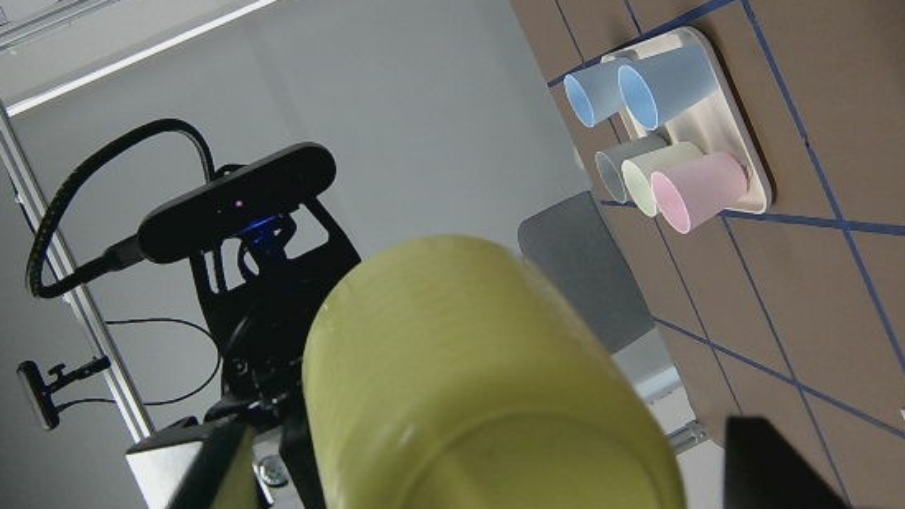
**Question:** Determine whether the cup at (693, 190) is narrower than 3 cm.
**Answer:** No.

**Question:** i need the depth for the cup at (693, 190)
[cm]
**Answer:** 84.8 cm.

**Question:** How big is the cup at (693, 190) along its longest side? [cm]
**Answer:** 10.1 cm.

